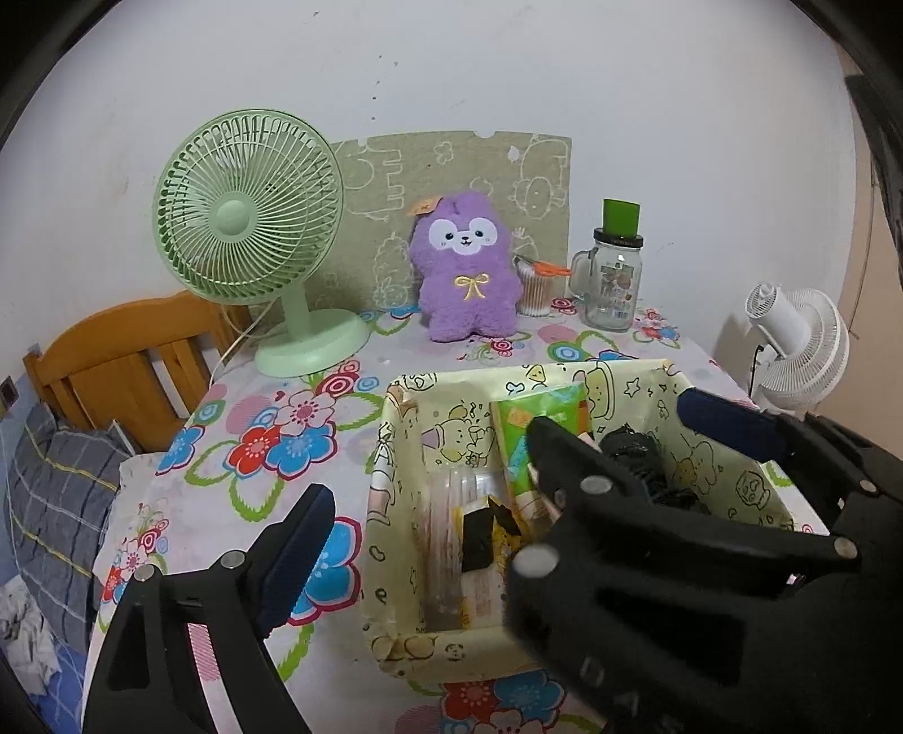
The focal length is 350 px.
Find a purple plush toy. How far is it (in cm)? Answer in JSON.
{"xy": [472, 286], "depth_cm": 42.0}
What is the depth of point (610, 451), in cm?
21.3
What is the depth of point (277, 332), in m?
0.461
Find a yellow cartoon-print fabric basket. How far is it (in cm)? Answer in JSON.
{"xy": [437, 422], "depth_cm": 22.2}
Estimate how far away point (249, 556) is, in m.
0.071
